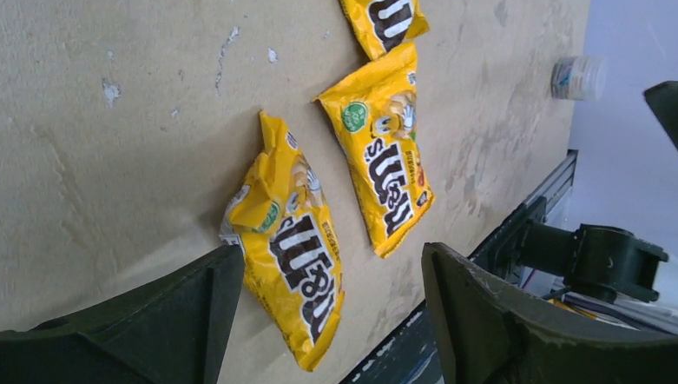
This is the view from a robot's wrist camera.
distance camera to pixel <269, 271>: 185 mm
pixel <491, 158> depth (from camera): 401 mm
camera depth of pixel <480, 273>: 106 mm
